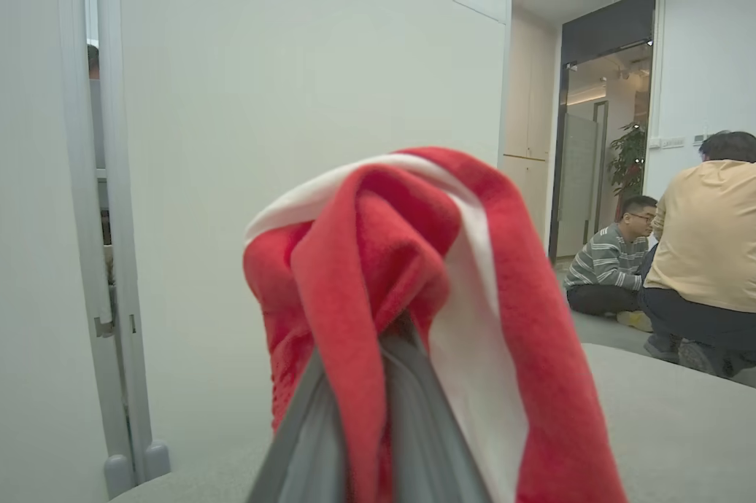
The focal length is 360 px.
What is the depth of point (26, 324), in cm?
56.5
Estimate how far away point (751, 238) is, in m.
1.19
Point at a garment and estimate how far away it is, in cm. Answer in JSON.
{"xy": [606, 263], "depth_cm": 207.4}
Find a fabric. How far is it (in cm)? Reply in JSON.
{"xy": [729, 205], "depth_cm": 123.5}
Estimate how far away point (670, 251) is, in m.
1.38
